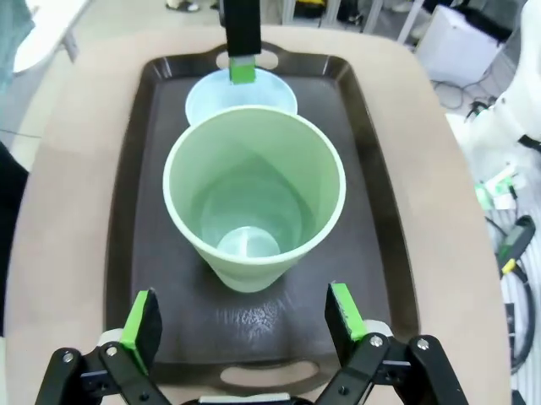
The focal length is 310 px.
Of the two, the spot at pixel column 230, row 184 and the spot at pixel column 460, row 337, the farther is the spot at pixel column 460, row 337.
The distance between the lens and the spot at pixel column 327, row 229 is 13.6 centimetres.
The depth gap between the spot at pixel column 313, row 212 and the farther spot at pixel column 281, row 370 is 6.0 centimetres.
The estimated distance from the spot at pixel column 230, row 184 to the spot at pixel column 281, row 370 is 17.3 centimetres.
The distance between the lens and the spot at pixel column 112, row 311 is 24.2 centimetres.
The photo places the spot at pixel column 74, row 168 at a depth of 32.2 centimetres.
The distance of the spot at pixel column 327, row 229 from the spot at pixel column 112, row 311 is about 21.2 centimetres.
